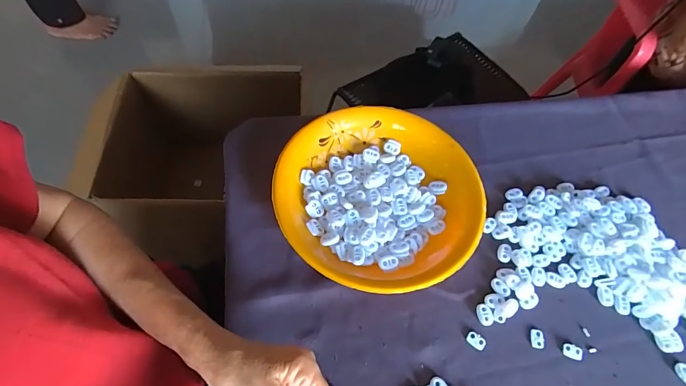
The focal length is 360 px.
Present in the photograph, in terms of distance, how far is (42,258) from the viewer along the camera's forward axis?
24.1 cm

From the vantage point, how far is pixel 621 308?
417 millimetres

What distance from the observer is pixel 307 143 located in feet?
1.523

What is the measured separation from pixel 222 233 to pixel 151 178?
2.111ft

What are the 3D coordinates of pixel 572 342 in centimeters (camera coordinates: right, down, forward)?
(24.5, 16.0, 39.5)

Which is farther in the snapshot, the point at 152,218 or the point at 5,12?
the point at 5,12

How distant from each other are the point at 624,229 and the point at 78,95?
73.40 inches

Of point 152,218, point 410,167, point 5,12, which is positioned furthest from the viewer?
point 5,12

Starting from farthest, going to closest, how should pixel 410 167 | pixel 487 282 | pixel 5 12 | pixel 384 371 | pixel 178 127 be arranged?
pixel 5 12 > pixel 178 127 > pixel 410 167 > pixel 487 282 > pixel 384 371

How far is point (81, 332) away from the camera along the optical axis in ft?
0.783

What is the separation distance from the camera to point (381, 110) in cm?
49.5

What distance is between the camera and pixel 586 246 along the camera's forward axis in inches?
17.44

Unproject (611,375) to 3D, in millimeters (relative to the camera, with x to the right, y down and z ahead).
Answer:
(278, 190, 384)

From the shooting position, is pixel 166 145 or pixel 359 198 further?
pixel 166 145

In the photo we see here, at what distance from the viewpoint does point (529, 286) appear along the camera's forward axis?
41.9 cm

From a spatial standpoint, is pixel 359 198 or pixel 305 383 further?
pixel 359 198

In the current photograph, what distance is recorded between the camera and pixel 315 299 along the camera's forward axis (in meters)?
0.391

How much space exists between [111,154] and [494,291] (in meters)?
1.189

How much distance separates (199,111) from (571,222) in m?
0.883

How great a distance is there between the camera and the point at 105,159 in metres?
1.145

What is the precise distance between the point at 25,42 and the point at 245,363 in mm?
1774

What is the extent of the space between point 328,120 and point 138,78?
65.6cm

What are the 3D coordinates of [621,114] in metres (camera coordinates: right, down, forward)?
(0.427, -0.121, 0.576)
